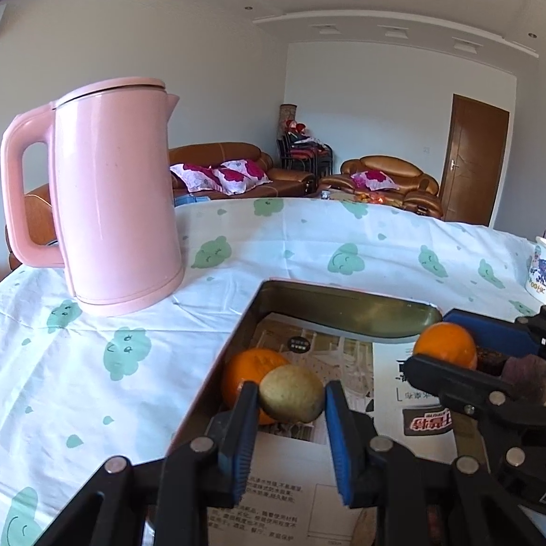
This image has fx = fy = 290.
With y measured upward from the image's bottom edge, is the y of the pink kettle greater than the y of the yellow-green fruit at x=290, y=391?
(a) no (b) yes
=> (b) yes
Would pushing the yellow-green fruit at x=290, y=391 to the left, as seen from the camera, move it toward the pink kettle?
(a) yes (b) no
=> (a) yes
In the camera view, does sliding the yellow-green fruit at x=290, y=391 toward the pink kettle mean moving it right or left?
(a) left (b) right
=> (a) left
